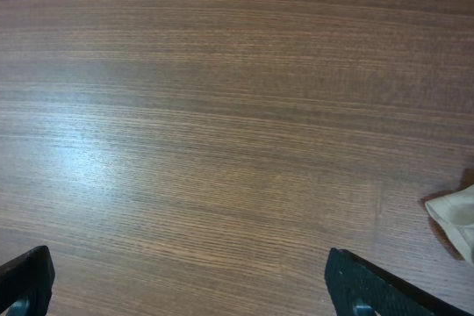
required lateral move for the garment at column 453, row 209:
right
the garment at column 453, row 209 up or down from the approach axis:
down
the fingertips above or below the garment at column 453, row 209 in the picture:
below
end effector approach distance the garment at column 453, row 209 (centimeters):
12.5
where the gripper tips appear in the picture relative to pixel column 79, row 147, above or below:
below
